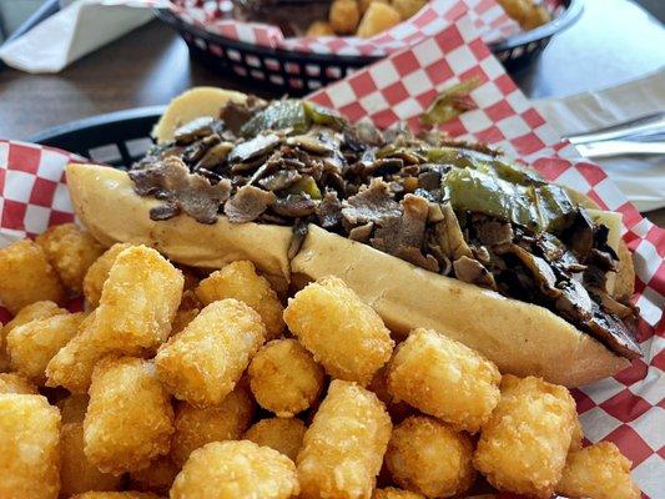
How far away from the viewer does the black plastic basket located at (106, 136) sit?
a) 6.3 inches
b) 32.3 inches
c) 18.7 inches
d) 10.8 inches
c) 18.7 inches
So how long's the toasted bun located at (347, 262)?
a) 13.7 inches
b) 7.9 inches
b) 7.9 inches
